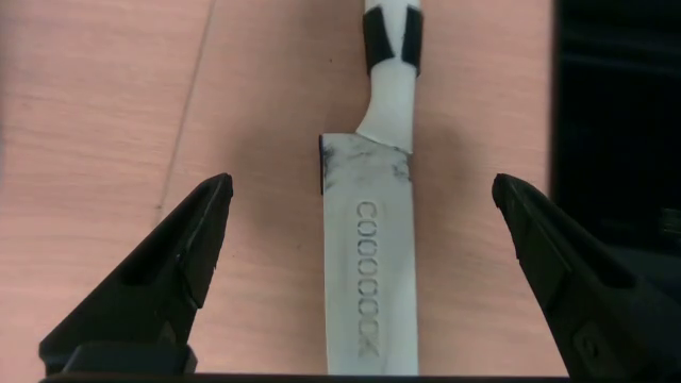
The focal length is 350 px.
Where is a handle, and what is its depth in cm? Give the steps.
Pixel: (394, 17)
Endpoints: (370, 73), (416, 76)
Size in pixels = √((416 - 370)² + (76 - 73)²) = 46 px
Physical size ≈ 2.5 cm
Depth = focal length × physical size / size in pixels = 350 × 2.5 / 46 = 19.0 cm
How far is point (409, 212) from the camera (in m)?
0.172
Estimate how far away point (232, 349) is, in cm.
17.0
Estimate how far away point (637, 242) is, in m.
0.183
